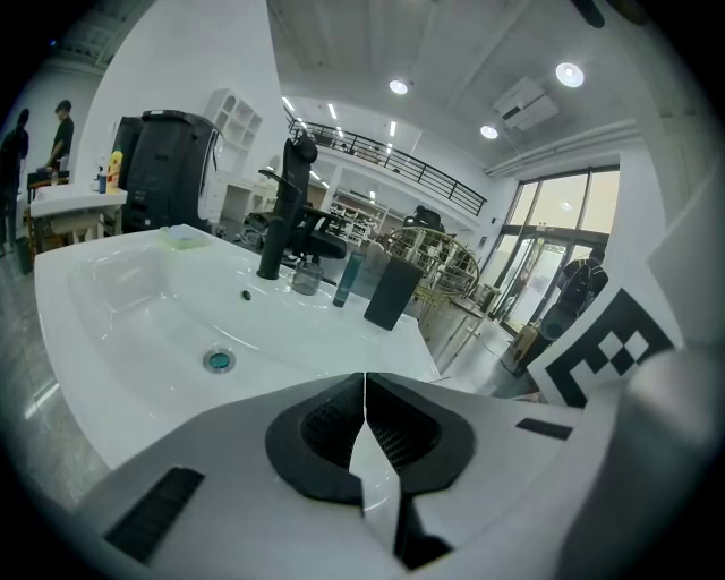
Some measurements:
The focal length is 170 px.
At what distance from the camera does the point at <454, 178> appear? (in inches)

175.7

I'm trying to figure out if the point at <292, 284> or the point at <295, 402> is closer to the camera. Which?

point at <295, 402>

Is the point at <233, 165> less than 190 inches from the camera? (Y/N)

Y

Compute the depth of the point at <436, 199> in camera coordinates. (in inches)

190.3

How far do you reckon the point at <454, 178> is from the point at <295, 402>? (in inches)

250.6

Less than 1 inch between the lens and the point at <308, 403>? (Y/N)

N

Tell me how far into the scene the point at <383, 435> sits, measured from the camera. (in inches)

3.1

